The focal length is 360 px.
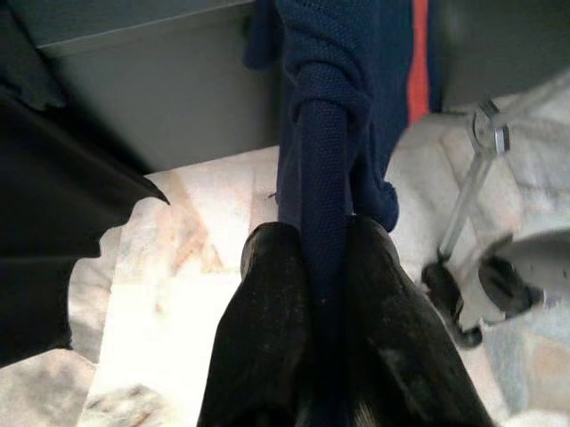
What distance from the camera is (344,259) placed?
75mm

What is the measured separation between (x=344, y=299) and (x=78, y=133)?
0.487 meters

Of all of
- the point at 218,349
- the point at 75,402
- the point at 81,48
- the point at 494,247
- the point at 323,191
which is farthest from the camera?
the point at 75,402

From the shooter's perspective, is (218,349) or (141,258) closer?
(218,349)

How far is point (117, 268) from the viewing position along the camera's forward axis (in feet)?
2.631

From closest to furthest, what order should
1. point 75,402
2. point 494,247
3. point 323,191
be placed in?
1. point 323,191
2. point 494,247
3. point 75,402

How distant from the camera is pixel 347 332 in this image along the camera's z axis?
0.065 m

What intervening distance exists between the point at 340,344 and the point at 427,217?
803 millimetres

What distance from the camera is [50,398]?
72.6 cm

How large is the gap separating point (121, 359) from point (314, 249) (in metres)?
0.838

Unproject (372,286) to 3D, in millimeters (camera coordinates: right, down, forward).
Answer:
(15, 13, 64)

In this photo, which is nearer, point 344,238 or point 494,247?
point 344,238

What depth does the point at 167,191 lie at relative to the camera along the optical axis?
0.831 meters

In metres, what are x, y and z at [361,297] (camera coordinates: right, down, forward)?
(0.013, 0.015, 0.063)

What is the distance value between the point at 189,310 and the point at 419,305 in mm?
778

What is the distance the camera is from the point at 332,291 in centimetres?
7.3

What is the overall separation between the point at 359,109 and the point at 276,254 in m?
0.040

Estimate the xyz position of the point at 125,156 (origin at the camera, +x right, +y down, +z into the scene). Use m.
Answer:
(-0.259, -0.092, 0.572)

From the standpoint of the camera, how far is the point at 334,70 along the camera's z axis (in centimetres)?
8.2

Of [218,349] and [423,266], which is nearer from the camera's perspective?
[218,349]

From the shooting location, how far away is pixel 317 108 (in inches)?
3.17

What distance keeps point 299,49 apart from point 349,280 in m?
0.054

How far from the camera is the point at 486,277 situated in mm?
478
